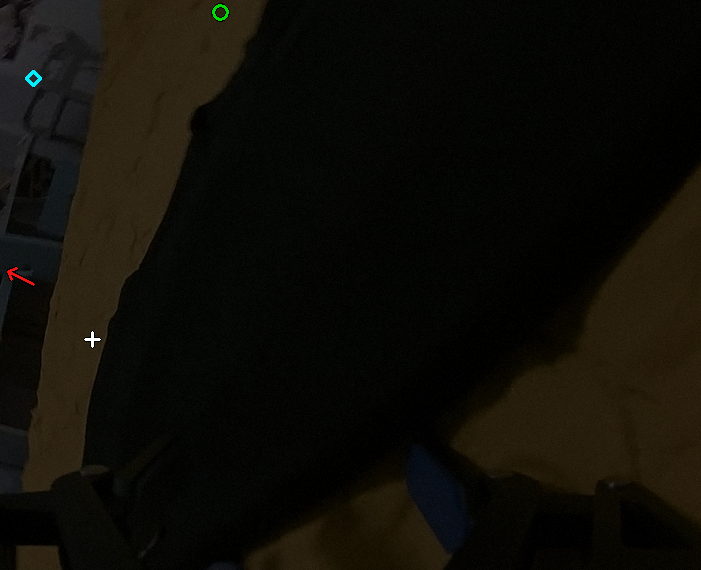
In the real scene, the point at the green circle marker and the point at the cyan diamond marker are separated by 182.3cm, point to point.
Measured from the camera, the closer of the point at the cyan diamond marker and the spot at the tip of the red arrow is the spot at the tip of the red arrow.
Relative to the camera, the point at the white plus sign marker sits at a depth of 56.3cm.
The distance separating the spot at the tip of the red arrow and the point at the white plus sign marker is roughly 102.8cm.
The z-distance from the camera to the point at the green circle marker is 60.3cm.
